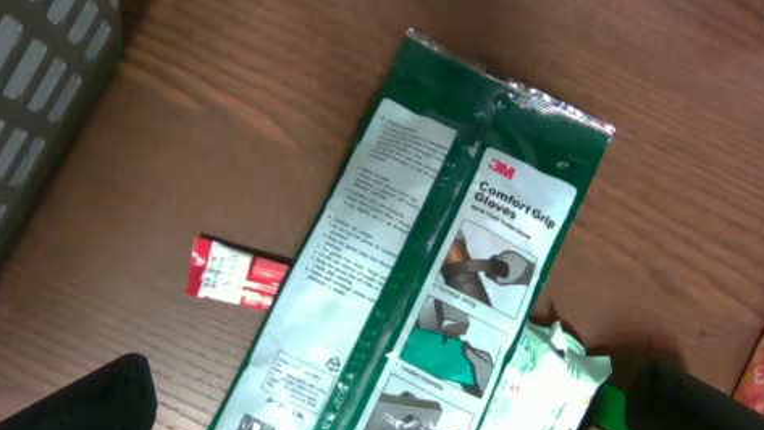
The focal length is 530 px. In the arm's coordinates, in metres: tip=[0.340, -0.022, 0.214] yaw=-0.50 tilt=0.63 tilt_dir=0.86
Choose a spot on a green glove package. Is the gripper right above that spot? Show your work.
Green glove package: pixel (352, 411)
Where the gripper would land: (329, 314)
Offset right in the picture ≈ 0.014 m
Offset up in the picture ≈ -0.051 m
Picture right, in the arm's axes = (cos(yaw), sin(yaw)) = (cos(-0.50), sin(-0.50)) = (0.878, -0.479)
Picture up, in the arm's axes = (-sin(yaw), cos(yaw)) = (0.479, 0.878)
Move = offset right * picture right + offset up * picture up = 0.014 * (0.878, -0.479) + (-0.051) * (0.479, 0.878) = (-0.012, -0.051) m
Target = tip + move = (0.340, -0.022) + (-0.012, -0.051) = (0.328, -0.073) m
Distance to move = sqrt((-0.012)^2 + (-0.051)^2) = 0.052 m
Lined up (within 0.02 m)? 0.052 >= 0.02, so no
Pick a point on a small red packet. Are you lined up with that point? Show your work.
Small red packet: pixel (238, 274)
Where the gripper would land: (329, 314)
Offset right in the picture ≈ -0.053 m
Offset up in the picture ≈ 0.021 m
Picture right, in the arm's axes = (cos(yaw), sin(yaw)) = (cos(-0.50), sin(-0.50)) = (0.878, -0.479)
Picture up, in the arm's axes = (-sin(yaw), cos(yaw)) = (0.479, 0.878)
Move = offset right * picture right + offset up * picture up = -0.053 * (0.878, -0.479) + 0.021 * (0.479, 0.878) = (-0.036, 0.044) m
Target = tip + move = (0.340, -0.022) + (-0.036, 0.044) = (0.304, 0.022) m
Distance to move = sqrt((-0.036)^2 + 0.044^2) = 0.057 m
Lined up (within 0.02 m)? 0.057 >= 0.02, so no
